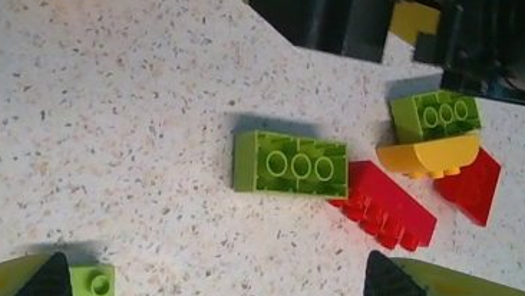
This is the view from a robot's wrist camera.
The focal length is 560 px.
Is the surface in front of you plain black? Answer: No, it is pale with small speckles.
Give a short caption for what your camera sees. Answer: Toy bricks scattered on a work surface
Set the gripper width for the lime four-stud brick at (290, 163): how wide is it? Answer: about 3.1cm
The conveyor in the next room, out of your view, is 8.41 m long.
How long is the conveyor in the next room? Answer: The conveyor is 8.41 m long.
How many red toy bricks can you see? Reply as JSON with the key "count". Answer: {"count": 2}
